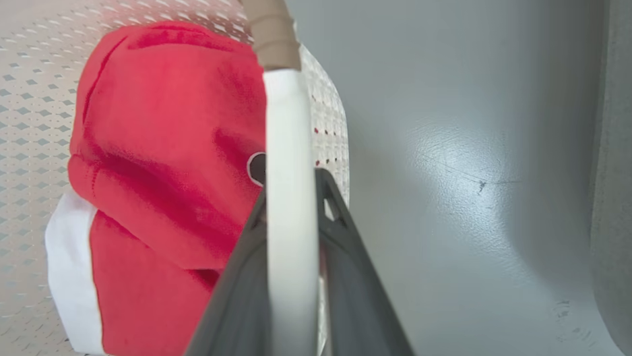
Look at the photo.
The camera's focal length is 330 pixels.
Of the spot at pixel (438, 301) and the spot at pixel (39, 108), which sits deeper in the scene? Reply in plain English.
Of the spot at pixel (438, 301) and the spot at pixel (39, 108), the one sitting further away is the spot at pixel (438, 301).
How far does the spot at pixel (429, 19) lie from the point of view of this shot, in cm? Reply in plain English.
The spot at pixel (429, 19) appears at a camera distance of 35.9 centimetres.
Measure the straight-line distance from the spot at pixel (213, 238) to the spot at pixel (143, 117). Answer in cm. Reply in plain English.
The actual distance between the spot at pixel (213, 238) and the spot at pixel (143, 117) is close to 6.9 centimetres.
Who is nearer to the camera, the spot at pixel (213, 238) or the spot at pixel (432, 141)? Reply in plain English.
The spot at pixel (213, 238) and the spot at pixel (432, 141) differ in depth, and the closer of them is the spot at pixel (213, 238).
